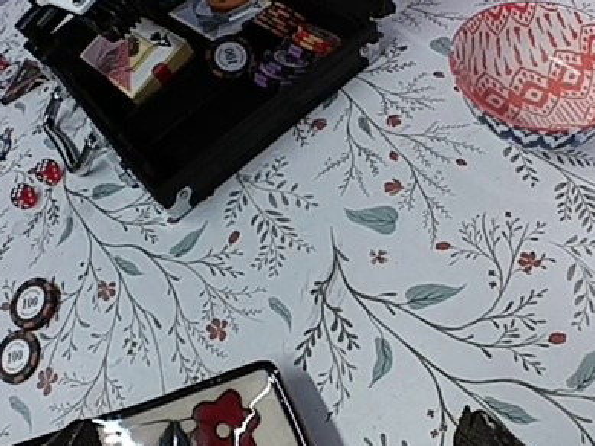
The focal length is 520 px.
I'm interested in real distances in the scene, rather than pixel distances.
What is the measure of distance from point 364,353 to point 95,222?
0.719 feet

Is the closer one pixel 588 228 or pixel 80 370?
pixel 588 228

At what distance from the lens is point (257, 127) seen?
340mm

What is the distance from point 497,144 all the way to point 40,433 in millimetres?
346

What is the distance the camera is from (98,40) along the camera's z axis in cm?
42.4

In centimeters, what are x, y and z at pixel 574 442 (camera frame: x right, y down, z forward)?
(13.6, 11.0, 21.8)

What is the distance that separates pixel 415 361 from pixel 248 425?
0.299ft

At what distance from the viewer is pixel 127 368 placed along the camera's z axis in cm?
29.7

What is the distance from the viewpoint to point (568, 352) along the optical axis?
242 millimetres

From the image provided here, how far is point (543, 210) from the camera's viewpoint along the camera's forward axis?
0.945 ft

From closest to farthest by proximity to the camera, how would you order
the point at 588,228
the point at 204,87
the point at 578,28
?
the point at 588,228
the point at 578,28
the point at 204,87

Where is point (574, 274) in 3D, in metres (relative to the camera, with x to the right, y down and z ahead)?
(0.154, 0.031, 0.263)

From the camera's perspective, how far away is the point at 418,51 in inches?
15.06

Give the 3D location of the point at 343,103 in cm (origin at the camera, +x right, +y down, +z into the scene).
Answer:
(3.4, -8.7, 37.1)

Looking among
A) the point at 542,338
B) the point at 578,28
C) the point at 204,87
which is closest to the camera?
the point at 542,338

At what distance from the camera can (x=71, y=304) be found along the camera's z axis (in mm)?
331

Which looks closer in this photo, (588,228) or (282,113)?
(588,228)

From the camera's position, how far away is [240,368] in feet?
0.864

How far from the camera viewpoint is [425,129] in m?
0.341

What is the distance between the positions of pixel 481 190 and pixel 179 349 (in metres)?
0.204

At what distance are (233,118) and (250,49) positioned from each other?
0.072 metres

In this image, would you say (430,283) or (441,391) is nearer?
(441,391)

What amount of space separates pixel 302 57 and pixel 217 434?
0.258 metres
